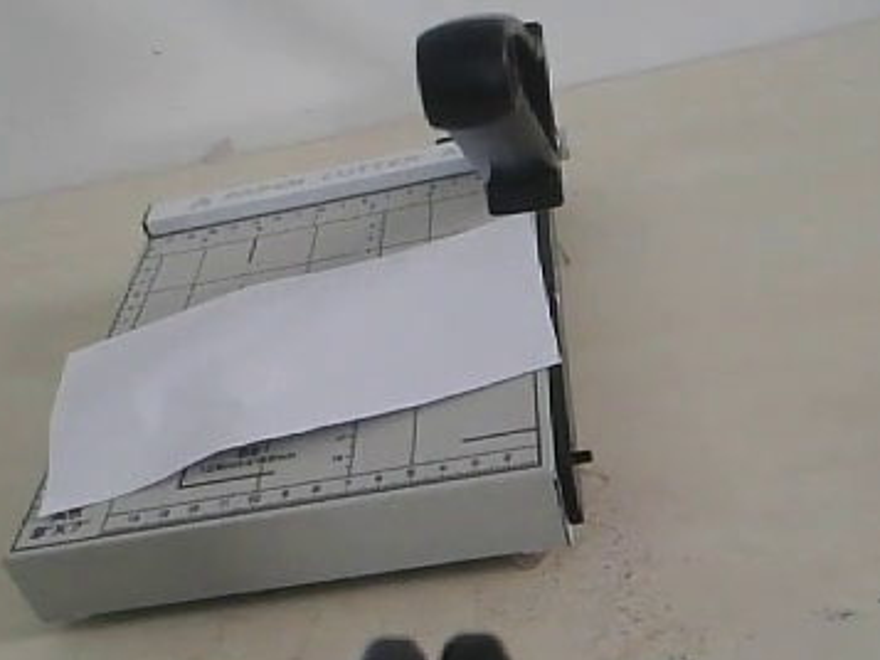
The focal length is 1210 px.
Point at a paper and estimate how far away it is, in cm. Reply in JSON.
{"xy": [435, 321], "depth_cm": 43.2}
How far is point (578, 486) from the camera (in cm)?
36.6
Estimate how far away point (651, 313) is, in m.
0.472
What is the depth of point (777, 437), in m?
0.398
